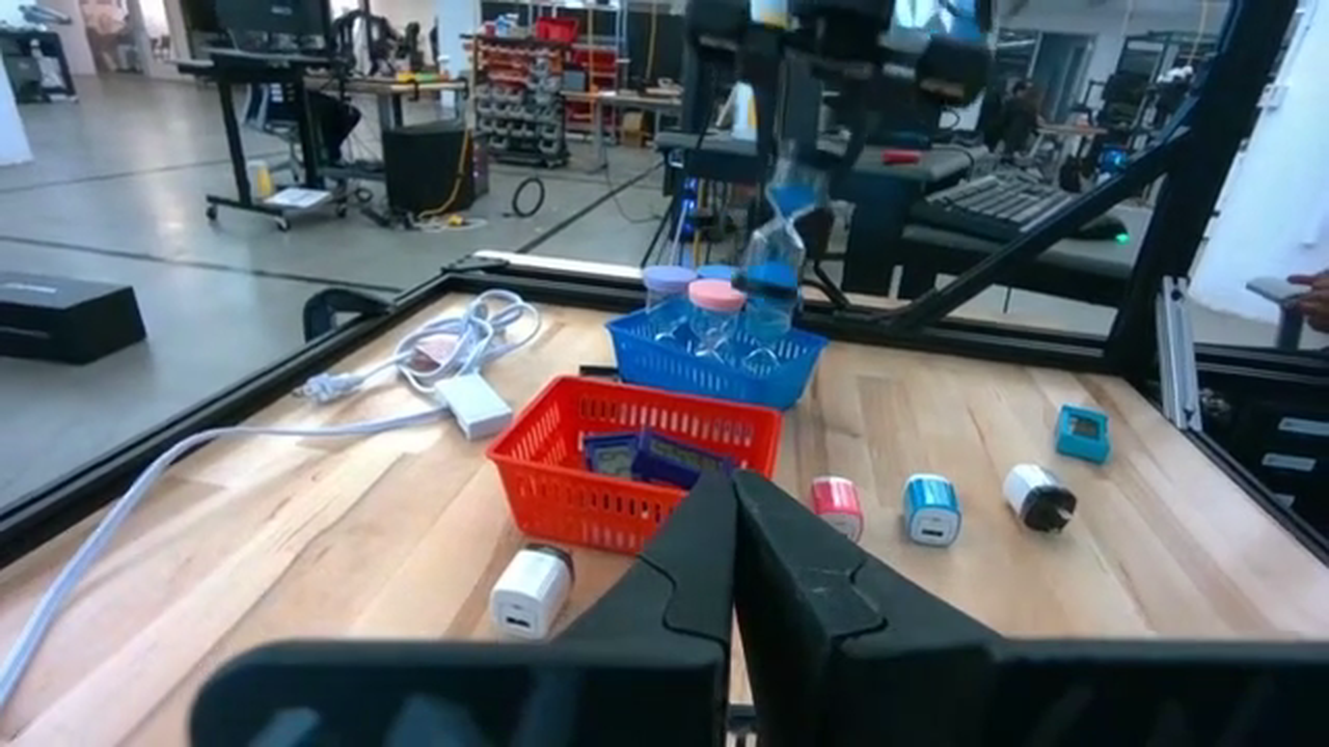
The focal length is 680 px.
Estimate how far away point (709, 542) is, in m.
0.077
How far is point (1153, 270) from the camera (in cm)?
64.4
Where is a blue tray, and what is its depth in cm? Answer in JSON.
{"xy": [657, 364], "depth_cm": 53.4}
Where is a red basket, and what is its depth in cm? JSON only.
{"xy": [578, 507], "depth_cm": 36.4}
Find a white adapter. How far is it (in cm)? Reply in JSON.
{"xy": [528, 598], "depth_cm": 31.0}
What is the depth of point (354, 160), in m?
4.651
